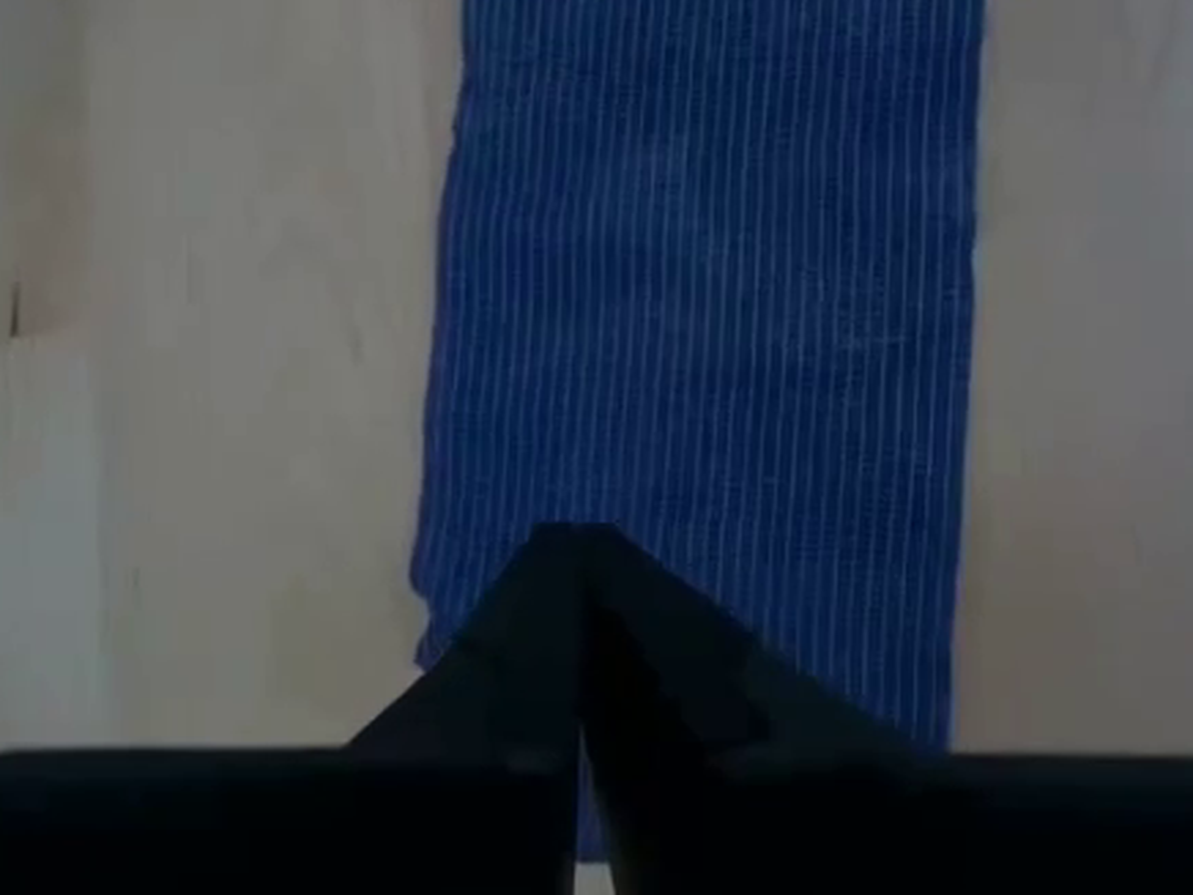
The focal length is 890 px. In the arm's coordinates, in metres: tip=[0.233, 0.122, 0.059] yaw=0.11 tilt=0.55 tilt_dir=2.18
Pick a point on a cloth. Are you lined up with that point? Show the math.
Cloth: pixel (699, 359)
Where the gripper would land: (645, 543)
Gap right in the picture: about 0.011 m
Gap up in the picture: about 0.035 m
Picture right, in the arm's axes = (cos(yaw), sin(yaw)) = (cos(0.11), sin(0.11)) = (0.994, 0.110)
Picture up, in the arm's axes = (-sin(yaw), cos(yaw)) = (-0.110, 0.994)
Move = gap right * picture right + gap up * picture up = 0.011 * (0.994, 0.110) + 0.035 * (-0.110, 0.994) = (0.007, 0.036) m
Target = tip + move = (0.233, 0.122) + (0.007, 0.036) = (0.240, 0.158) m
Distance to move = sqrt(0.007^2 + 0.036^2) = 0.037 m
Lined up (within 0.02 m)? 0.037 >= 0.02, so no
